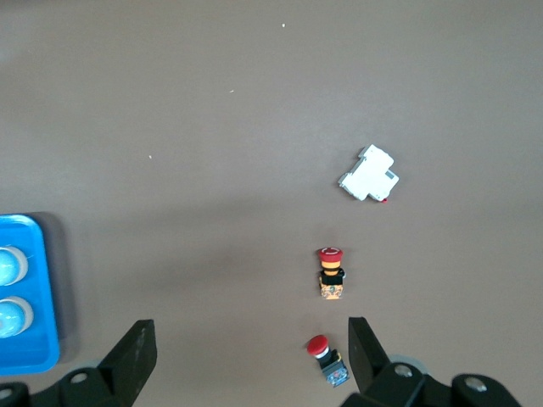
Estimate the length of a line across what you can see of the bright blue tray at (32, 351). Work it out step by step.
Physical size ≈ 26.0 cm
Edge pixels: (29, 217), (29, 372)
Size in pixels = 372 - 217 = 155 px
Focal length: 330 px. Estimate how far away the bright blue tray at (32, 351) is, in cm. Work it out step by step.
Depth = focal length × physical size / size in pixels = 330 × 26.0 / 155 = 55.4 cm
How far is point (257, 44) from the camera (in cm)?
50.7
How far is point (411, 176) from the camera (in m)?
0.525
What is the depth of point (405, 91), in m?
0.511
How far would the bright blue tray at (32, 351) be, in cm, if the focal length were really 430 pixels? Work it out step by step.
Depth = focal length × physical size / size in pixels = 430 × 26.0 / 155 = 72.1 cm
